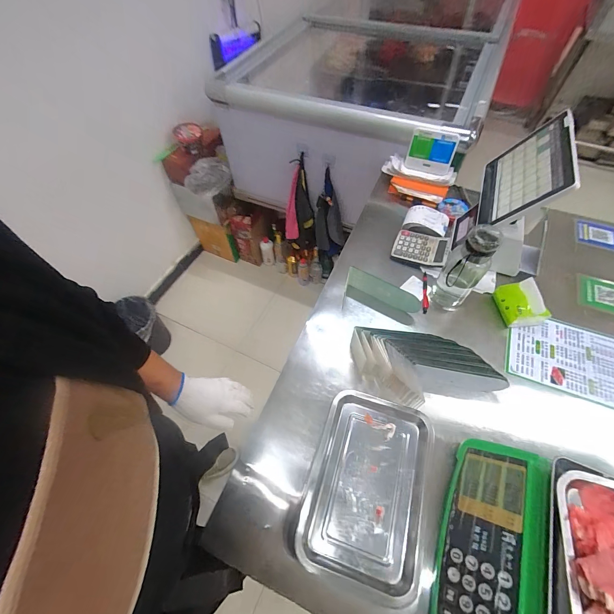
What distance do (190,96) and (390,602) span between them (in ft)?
5.44

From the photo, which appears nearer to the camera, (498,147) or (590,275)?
(590,275)

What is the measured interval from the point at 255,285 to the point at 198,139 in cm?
79.2

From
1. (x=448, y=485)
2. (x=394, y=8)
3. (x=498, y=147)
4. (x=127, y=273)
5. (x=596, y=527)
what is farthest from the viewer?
(x=394, y=8)

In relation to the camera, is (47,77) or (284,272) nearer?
(47,77)

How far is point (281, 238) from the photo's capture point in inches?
65.76

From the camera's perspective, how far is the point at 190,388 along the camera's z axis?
22.59 inches

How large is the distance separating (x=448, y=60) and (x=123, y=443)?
2.16 meters

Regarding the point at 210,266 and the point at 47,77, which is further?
the point at 210,266

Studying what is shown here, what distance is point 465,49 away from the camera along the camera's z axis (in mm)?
1494

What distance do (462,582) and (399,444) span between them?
0.21m

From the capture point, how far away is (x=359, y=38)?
152.0 cm

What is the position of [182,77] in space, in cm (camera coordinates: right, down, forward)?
(-50.0, -92.4, 120.1)

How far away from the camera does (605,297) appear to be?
0.78 meters

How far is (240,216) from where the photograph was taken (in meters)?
1.59

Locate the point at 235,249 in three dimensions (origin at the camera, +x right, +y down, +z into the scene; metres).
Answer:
(-0.430, -0.347, 1.793)

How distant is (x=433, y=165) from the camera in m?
0.95

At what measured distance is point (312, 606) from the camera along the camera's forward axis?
0.48 metres

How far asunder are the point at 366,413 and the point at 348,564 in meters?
0.25

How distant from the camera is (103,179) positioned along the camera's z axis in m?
1.45

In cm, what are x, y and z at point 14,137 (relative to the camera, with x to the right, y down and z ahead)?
(-125.6, -72.6, 128.1)

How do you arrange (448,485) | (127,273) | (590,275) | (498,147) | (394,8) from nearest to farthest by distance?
(448,485) → (590,275) → (498,147) → (127,273) → (394,8)

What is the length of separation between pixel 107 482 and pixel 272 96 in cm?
124.2
